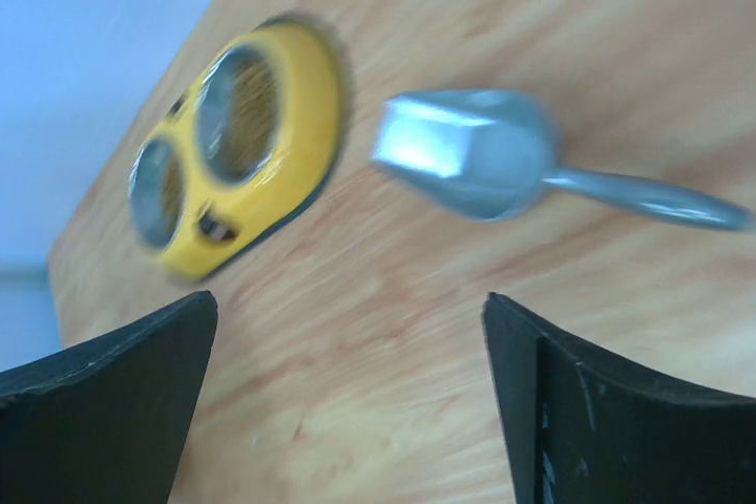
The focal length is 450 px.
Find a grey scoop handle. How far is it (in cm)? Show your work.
Location: (671, 204)
Edges: (647, 215), (655, 180)
Span in pixels = sqrt((655 - 647)**2 + (215 - 180)**2) = 36 px
Actual span ~ 1.7 cm
Distance = focal length * actual span / span in pixels = 450 * 1.7 / 36 = 21.2 cm
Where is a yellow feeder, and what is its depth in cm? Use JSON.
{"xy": [237, 152], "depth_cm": 47.8}
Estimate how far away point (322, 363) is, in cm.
42.5
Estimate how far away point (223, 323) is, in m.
0.525
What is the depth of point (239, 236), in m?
0.477
